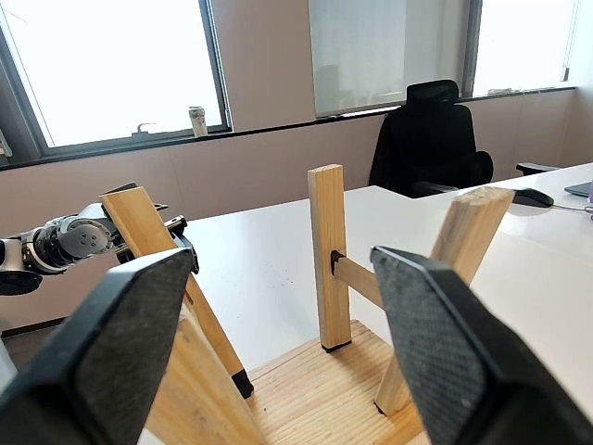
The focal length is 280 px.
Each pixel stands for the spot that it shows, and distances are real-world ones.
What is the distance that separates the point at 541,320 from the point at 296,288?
34.4cm

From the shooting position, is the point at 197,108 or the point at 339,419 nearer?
the point at 339,419

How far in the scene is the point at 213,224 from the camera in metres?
0.84

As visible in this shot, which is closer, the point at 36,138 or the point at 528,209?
the point at 528,209

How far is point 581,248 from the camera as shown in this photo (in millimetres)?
491

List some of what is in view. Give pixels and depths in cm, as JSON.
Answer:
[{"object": "black office chair", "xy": [430, 131], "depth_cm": 144.7}]

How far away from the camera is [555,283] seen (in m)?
0.42

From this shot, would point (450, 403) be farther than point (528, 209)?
No

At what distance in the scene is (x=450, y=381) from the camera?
0.06 m

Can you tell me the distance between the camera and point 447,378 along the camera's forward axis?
0.206 ft

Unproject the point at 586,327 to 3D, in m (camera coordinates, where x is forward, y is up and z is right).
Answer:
(0.340, -0.110, 0.364)

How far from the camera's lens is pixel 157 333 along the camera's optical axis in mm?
78

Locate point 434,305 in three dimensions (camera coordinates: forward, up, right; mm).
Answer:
(67, -16, 34)

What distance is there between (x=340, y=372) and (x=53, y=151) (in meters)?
1.77

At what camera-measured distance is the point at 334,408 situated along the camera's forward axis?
268mm

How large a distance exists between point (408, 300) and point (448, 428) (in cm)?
3.0

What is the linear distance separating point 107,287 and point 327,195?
7.94 inches

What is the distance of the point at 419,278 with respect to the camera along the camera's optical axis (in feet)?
0.24
